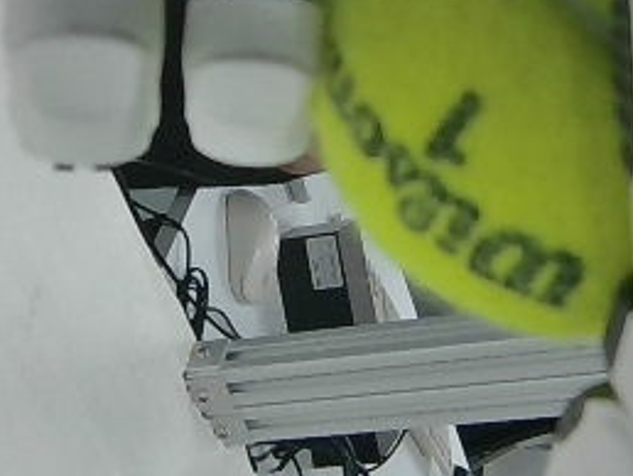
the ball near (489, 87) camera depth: 10.5 cm
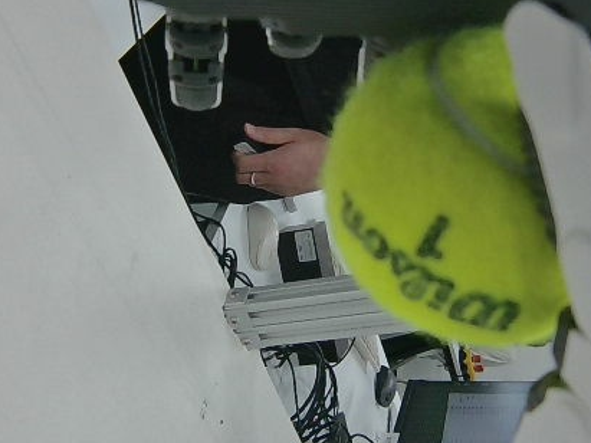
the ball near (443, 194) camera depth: 10.5 cm
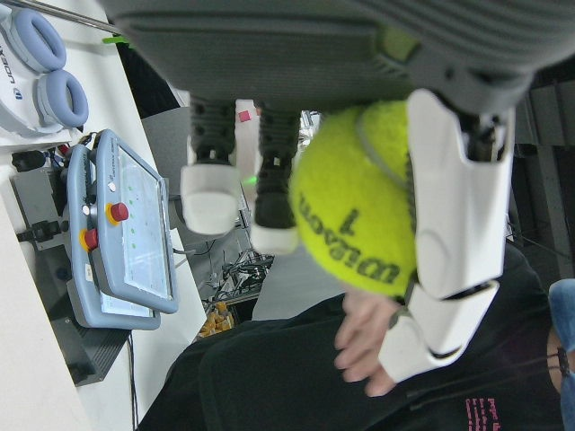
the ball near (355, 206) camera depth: 10.6 cm
